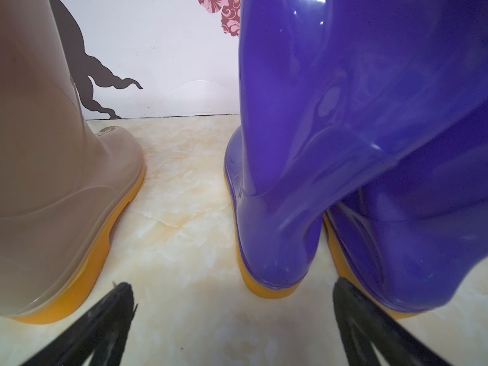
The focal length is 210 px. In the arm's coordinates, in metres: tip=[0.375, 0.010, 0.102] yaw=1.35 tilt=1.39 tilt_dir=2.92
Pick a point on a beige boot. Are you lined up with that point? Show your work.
Beige boot: pixel (44, 181)
Going straight down, the gripper lands at: (236, 359)
Gap right in the picture ~ -0.142 m
Gap up in the picture ~ 0.073 m
Picture right, in the arm's axes = (cos(yaw), sin(yaw)) = (cos(1.35), sin(1.35)) = (0.219, 0.976)
Picture up, in the arm's axes = (-sin(yaw), cos(yaw)) = (-0.976, 0.219)
Move = gap right * picture right + gap up * picture up = -0.142 * (0.219, 0.976) + 0.073 * (-0.976, 0.219) = (-0.102, -0.123) m
Target = tip + move = (0.375, 0.010) + (-0.102, -0.123) = (0.273, -0.113) m
Distance to move = sqrt((-0.102)**2 + (-0.123)**2) = 0.160 m
Lined up (within 0.02 m)? 0.160 >= 0.02, so no
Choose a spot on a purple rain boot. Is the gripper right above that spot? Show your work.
Purple rain boot: pixel (318, 64)
Going straight down, the gripper lands at: (236, 359)
Gap right in the picture ~ 0.038 m
Gap up in the picture ~ 0.051 m
Picture right, in the arm's axes = (cos(yaw), sin(yaw)) = (cos(1.35), sin(1.35)) = (0.219, 0.976)
Picture up, in the arm's axes = (-sin(yaw), cos(yaw)) = (-0.976, 0.219)
Move = gap right * picture right + gap up * picture up = 0.038 * (0.219, 0.976) + 0.051 * (-0.976, 0.219) = (-0.041, 0.048) m
Target = tip + move = (0.375, 0.010) + (-0.041, 0.048) = (0.334, 0.058) m
Distance to move = sqrt((-0.041)**2 + 0.048**2) = 0.063 m
Lined up (within 0.02 m)? 0.063 >= 0.02, so no
